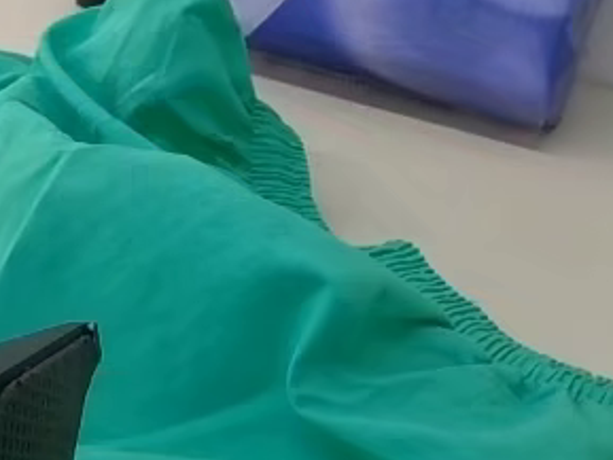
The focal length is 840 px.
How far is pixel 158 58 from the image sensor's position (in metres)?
0.318

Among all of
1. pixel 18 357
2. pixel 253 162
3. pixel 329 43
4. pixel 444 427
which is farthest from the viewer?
pixel 329 43

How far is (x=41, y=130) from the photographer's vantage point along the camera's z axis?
0.260m

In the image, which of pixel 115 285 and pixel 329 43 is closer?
pixel 115 285

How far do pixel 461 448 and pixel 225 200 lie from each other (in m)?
0.093

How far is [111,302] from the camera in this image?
217 mm

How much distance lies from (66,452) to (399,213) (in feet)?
0.892

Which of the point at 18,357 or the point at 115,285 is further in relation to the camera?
the point at 115,285

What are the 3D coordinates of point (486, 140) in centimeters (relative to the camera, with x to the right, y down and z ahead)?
(9.8, -4.8, 45.8)

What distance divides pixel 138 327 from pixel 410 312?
76 mm

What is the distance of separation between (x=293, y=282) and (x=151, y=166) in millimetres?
55

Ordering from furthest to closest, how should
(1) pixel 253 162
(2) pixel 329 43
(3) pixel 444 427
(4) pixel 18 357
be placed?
(2) pixel 329 43 > (1) pixel 253 162 > (3) pixel 444 427 > (4) pixel 18 357

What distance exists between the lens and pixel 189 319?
0.216m

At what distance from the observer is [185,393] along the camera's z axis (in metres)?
0.211

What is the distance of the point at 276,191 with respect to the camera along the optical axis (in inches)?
12.75

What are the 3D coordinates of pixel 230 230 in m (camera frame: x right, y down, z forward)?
(-0.021, 0.000, 0.228)

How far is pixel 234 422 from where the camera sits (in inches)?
8.23

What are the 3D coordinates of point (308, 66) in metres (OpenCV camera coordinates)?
(0.001, -0.098, 0.510)

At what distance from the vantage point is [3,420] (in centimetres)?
7.2

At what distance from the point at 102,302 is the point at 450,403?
3.75 inches

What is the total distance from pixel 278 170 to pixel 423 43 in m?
0.163

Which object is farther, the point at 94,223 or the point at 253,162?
the point at 253,162

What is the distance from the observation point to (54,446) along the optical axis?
0.285 feet
